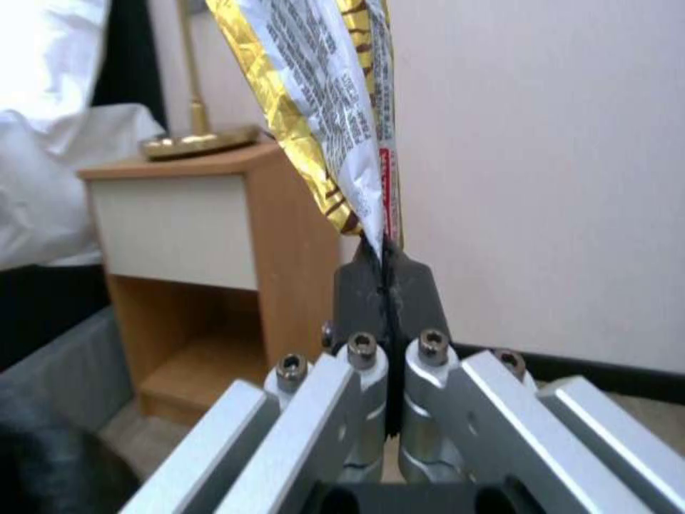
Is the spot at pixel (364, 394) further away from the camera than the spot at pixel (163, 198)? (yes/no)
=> no
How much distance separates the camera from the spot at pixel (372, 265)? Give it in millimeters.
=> 122 millimeters from the camera.
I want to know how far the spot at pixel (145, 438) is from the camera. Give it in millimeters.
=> 754 millimeters, roughly.
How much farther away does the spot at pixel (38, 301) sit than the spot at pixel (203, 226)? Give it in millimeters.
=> About 104 millimeters further away.
